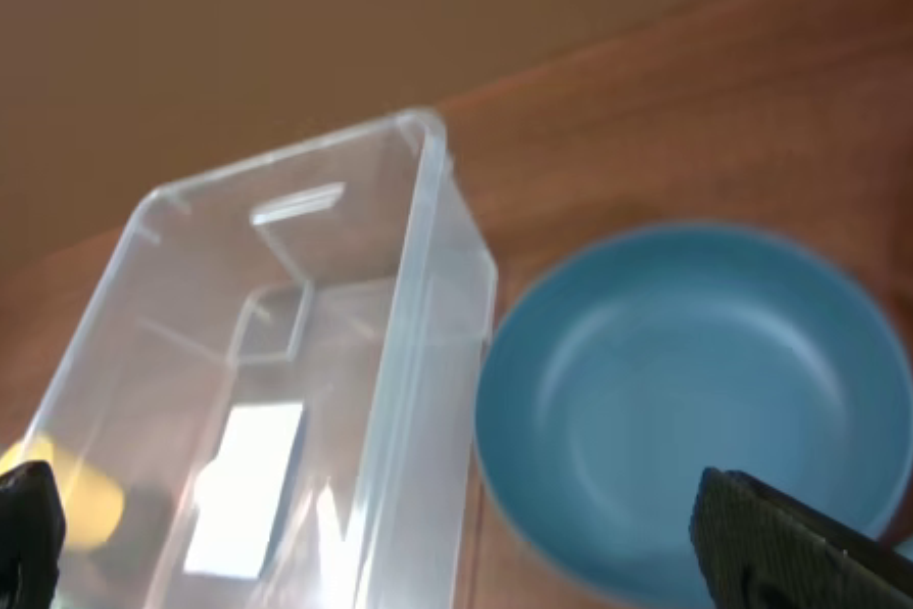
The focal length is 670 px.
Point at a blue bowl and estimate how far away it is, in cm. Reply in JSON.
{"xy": [697, 350], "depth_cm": 37.6}
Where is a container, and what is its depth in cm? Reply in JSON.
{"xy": [252, 428], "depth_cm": 51.0}
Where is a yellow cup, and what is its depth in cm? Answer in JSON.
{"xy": [88, 491], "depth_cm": 44.1}
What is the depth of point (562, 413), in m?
0.393
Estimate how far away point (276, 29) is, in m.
0.595
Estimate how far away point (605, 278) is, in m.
0.405
